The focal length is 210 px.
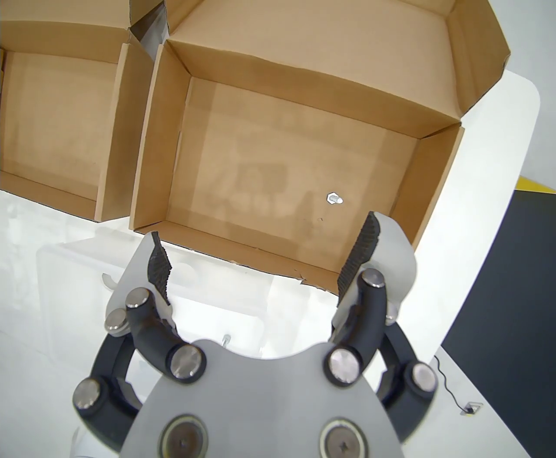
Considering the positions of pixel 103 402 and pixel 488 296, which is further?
pixel 488 296

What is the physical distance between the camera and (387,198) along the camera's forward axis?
269 mm

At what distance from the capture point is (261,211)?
0.29 meters

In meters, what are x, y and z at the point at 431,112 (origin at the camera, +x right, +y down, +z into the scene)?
(0.162, -0.107, 0.191)

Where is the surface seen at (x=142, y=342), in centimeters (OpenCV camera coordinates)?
(-3.9, 3.9, 6.6)

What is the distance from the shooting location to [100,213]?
0.25m

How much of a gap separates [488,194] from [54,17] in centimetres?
58.0

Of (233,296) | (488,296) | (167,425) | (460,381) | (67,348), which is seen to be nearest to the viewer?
(167,425)

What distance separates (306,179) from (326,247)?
0.328 ft

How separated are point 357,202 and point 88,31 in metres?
0.39

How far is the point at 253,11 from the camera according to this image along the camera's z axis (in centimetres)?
21.5

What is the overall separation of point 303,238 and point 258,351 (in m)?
0.21

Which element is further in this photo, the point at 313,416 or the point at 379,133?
the point at 379,133

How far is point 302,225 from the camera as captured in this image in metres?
0.29

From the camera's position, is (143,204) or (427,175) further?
(143,204)

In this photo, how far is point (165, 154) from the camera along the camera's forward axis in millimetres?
270

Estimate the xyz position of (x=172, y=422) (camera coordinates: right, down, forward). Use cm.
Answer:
(-2.2, 4.7, 4.7)

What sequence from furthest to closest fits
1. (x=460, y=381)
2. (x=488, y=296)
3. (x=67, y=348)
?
(x=460, y=381) → (x=488, y=296) → (x=67, y=348)

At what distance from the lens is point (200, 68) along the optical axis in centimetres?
24.3

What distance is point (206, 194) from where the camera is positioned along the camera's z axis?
0.30 metres

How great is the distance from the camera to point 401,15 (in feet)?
0.78

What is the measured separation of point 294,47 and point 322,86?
0.05 meters

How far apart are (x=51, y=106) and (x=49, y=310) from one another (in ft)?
1.19
